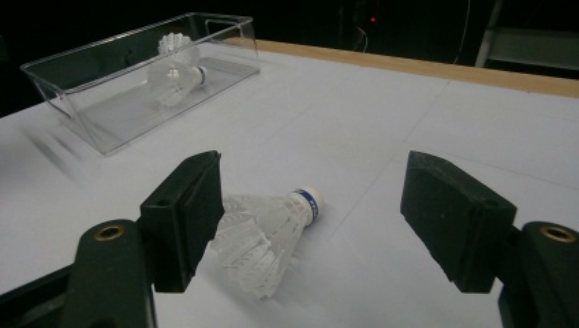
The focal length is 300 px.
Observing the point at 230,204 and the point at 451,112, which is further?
the point at 451,112

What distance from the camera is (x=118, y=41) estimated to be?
400mm

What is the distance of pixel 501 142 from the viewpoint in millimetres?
259

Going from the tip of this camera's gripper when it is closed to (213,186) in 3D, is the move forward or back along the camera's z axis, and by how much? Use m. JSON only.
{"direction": "back", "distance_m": 0.020}

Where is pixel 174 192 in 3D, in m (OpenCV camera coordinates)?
(-0.028, 0.007, 0.073)

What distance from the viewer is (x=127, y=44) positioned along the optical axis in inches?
16.04

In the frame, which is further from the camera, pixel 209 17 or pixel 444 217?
pixel 209 17

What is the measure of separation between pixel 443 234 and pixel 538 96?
32.8cm

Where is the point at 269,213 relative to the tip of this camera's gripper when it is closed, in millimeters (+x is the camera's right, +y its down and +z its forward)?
(-19, 21, 50)

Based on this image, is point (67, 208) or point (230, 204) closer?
point (230, 204)

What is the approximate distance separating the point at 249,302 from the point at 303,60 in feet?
1.254

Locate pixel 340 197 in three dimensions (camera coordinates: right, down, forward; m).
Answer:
(0.040, 0.026, 0.231)

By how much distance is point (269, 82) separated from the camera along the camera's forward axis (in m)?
0.413

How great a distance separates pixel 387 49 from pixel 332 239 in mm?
1565

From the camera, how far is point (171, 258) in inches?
2.76

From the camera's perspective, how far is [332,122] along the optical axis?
316 mm

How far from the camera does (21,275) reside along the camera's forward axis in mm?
209

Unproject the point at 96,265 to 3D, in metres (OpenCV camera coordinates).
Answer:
(-0.037, 0.020, 0.057)

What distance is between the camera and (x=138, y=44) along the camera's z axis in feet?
1.367

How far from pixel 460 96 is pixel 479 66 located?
49.19 inches

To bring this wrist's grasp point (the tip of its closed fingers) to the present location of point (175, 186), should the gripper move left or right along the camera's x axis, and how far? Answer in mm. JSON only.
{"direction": "left", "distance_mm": 38}

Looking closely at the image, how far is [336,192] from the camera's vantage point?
236 millimetres

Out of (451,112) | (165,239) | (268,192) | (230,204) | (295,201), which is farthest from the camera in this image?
(451,112)

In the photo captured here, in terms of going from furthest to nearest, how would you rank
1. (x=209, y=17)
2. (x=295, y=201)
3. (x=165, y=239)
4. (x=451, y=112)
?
(x=209, y=17) > (x=451, y=112) > (x=295, y=201) > (x=165, y=239)

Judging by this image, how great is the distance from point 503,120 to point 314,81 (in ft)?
0.720

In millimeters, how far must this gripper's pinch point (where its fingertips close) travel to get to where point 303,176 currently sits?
142

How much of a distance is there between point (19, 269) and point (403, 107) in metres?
0.364
